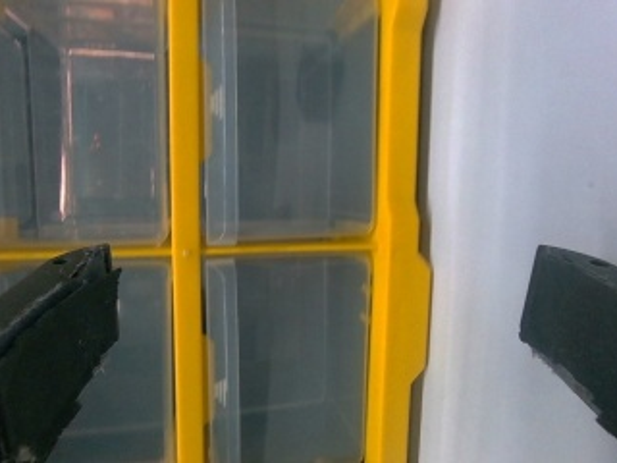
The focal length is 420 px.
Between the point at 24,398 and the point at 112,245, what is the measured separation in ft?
0.393

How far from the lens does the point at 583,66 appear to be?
128 mm

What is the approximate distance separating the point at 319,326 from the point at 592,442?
0.361ft

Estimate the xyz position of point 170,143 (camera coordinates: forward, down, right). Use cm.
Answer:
(17.0, -3.6, -5.7)

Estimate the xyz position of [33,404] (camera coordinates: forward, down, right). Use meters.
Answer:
(0.062, 0.027, -0.043)

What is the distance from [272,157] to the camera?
0.607ft

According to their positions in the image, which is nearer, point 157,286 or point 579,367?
point 579,367

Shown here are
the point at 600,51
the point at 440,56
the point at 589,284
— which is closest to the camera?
the point at 589,284

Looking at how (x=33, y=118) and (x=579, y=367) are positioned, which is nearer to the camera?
(x=579, y=367)

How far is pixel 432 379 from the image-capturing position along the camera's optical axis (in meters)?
0.205

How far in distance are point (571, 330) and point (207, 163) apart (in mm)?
140

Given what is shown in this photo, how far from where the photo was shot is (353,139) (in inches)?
7.76

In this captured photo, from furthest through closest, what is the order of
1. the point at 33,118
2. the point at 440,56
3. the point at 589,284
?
1. the point at 440,56
2. the point at 33,118
3. the point at 589,284

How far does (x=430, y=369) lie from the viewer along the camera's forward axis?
20.6 centimetres

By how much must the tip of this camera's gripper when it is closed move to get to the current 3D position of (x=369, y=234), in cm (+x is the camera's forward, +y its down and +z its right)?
(9.0, -0.6, 2.7)

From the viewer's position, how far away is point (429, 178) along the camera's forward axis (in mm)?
205

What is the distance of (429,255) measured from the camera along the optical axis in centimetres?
20.6

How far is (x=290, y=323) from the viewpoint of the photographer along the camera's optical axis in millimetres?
197

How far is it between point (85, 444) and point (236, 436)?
6.7 centimetres

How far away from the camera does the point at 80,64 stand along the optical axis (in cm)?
16.1

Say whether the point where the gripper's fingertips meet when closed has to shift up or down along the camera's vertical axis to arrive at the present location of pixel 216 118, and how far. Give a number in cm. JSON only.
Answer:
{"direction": "up", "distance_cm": 5.4}

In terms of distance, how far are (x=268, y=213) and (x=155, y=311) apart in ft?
0.217

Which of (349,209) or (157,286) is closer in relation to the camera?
(157,286)

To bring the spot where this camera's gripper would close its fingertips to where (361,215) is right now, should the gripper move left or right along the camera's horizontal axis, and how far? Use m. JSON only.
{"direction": "right", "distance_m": 0.023}

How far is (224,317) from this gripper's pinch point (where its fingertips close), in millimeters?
82

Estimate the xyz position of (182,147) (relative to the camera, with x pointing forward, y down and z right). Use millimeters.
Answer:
(171, -35, -53)

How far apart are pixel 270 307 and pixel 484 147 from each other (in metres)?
0.112
